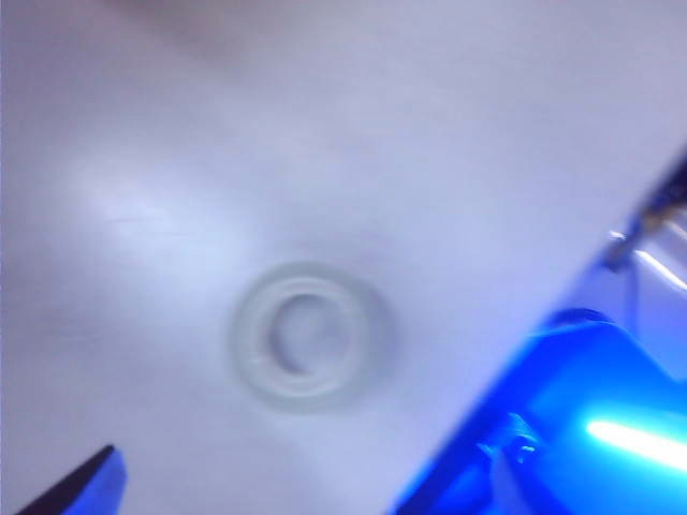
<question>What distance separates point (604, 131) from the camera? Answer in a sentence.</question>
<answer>The range from the camera to point (604, 131) is 17.4 cm.</answer>
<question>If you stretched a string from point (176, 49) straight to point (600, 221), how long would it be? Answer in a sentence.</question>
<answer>The direct distance between point (176, 49) and point (600, 221) works out to 15.9 cm.</answer>
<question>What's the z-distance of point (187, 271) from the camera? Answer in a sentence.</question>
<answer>From the lens, point (187, 271) is about 16.4 cm away.</answer>
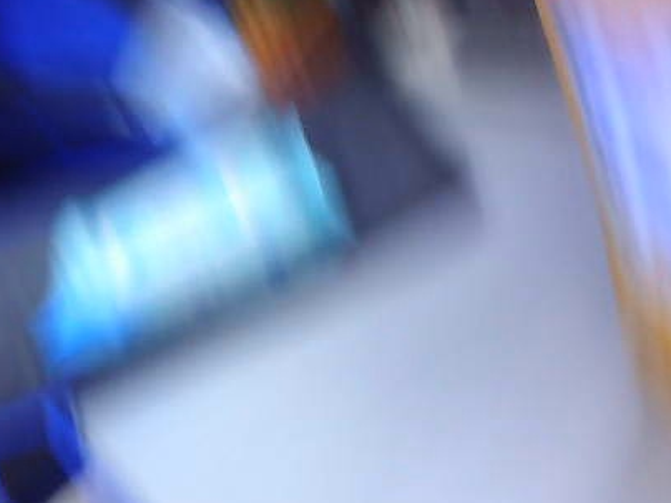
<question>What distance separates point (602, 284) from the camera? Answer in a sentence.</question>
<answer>The range from the camera to point (602, 284) is 44.2 cm.</answer>
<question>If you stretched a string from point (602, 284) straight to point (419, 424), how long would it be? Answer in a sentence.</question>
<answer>The direct distance between point (602, 284) and point (419, 424) works out to 13.2 cm.</answer>
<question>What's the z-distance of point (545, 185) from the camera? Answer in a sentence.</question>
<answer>From the lens, point (545, 185) is about 52.4 cm away.</answer>
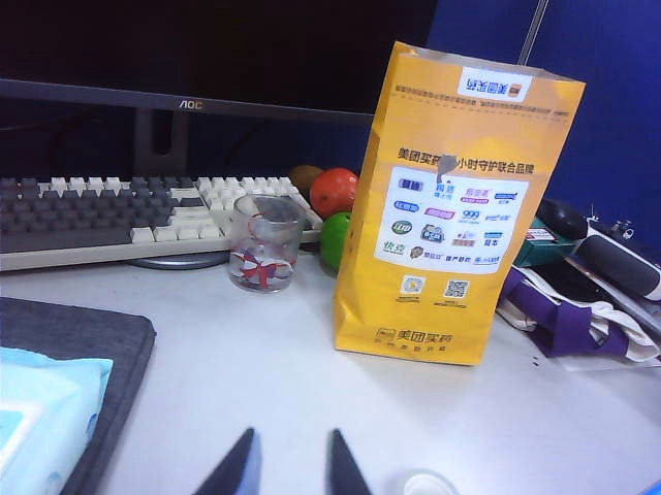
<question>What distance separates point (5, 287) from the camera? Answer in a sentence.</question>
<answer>The range from the camera to point (5, 287) is 44.1 cm.</answer>
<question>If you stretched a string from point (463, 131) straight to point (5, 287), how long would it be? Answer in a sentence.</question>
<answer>The direct distance between point (463, 131) and point (5, 287) works out to 43.3 cm.</answer>
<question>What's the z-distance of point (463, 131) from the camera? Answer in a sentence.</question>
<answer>From the lens, point (463, 131) is about 34.8 cm away.</answer>
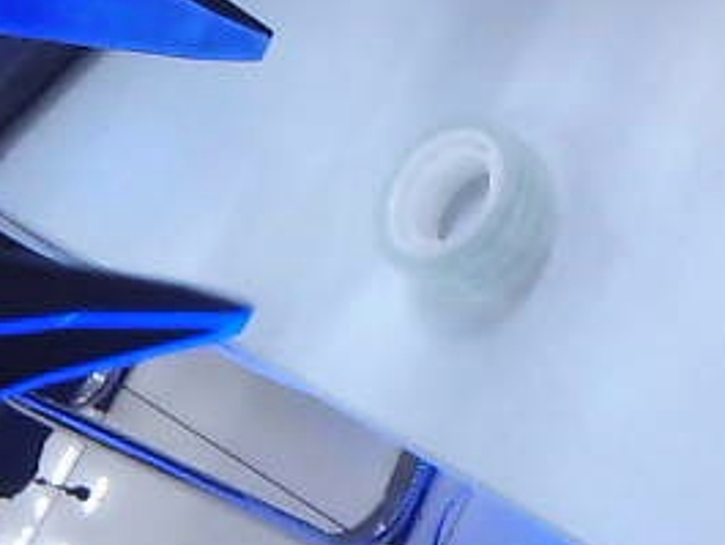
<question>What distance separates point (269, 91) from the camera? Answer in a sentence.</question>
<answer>The range from the camera to point (269, 91) is 41.6 cm.</answer>
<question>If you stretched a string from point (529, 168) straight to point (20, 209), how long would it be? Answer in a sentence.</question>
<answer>The direct distance between point (529, 168) and point (20, 209) works out to 24.2 cm.</answer>
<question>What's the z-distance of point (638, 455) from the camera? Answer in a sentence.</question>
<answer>From the lens, point (638, 455) is about 27.0 cm away.</answer>
